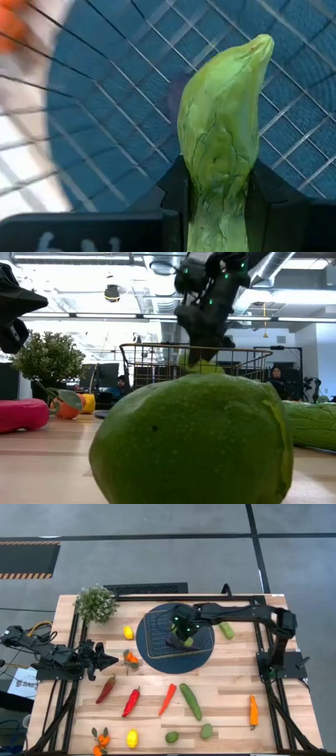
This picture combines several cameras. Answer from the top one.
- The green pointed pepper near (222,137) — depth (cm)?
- 7.4 cm
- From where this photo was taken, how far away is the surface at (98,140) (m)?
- 0.230 m
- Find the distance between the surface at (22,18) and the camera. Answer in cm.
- 23.7 cm
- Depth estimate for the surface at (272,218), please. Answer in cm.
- 5.8 cm
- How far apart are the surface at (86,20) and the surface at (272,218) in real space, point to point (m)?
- 0.243 m
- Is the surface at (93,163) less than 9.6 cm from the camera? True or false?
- False
